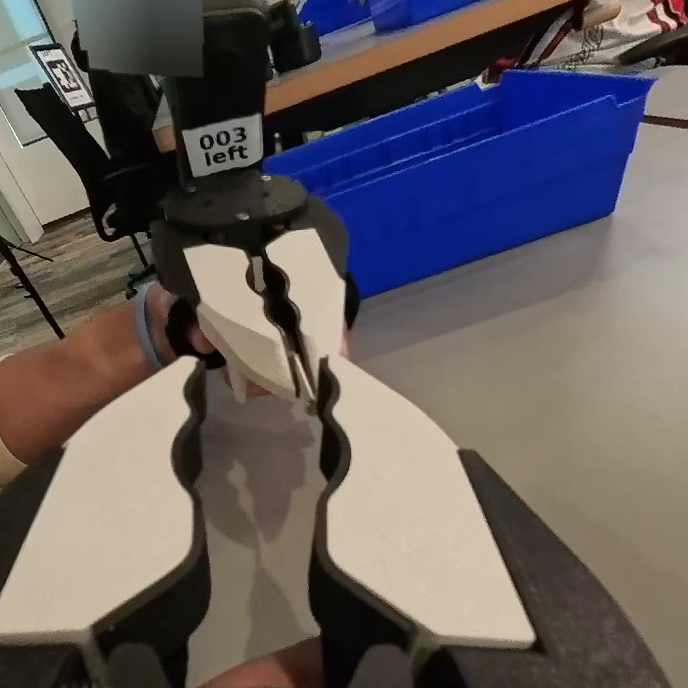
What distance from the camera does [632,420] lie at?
286mm

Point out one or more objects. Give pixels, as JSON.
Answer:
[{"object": "screw", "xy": [305, 381]}]

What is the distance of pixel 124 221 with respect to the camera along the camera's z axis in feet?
6.957

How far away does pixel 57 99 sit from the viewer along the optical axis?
81.47 inches

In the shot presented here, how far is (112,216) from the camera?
210.9 centimetres

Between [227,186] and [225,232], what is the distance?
0.039 metres

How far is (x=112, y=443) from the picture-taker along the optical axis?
0.085 meters

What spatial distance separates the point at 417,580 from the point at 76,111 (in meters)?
2.974

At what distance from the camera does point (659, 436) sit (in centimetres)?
27.4

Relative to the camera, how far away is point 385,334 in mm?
405

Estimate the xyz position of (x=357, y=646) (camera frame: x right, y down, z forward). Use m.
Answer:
(0.001, 0.045, 0.069)

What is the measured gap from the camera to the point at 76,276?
3.208 metres

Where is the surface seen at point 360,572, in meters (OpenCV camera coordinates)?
(0.002, 0.033, 0.068)

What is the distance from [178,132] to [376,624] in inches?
9.40

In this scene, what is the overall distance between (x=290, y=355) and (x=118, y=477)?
10.4 cm
